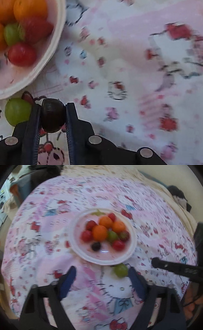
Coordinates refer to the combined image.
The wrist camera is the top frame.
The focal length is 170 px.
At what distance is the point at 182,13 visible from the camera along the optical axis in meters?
0.141

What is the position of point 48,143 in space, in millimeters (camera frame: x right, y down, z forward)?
(-50, 62, 156)

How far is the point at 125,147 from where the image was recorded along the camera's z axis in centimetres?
13.5

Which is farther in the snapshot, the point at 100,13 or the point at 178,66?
the point at 100,13

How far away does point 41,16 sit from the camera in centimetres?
17.7

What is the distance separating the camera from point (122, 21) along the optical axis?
0.514 ft

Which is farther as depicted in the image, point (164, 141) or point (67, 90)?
point (67, 90)

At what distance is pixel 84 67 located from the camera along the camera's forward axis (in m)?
0.165

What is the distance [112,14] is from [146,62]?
2.48 inches

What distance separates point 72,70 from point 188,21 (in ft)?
0.409

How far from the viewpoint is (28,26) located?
15.7 centimetres

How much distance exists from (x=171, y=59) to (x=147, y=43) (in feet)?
0.082

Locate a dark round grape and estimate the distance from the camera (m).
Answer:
(52,115), 0.107 m

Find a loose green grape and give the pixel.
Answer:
[17, 111]

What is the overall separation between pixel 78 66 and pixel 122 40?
0.052m

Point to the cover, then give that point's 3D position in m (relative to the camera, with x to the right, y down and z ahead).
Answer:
[169, 21], at (0.066, -0.053, 0.140)

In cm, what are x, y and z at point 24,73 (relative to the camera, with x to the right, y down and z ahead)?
(-8.9, -0.9, 18.1)

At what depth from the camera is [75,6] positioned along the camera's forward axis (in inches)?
7.03

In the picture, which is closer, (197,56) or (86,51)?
(197,56)

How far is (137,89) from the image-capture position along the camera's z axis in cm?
14.2
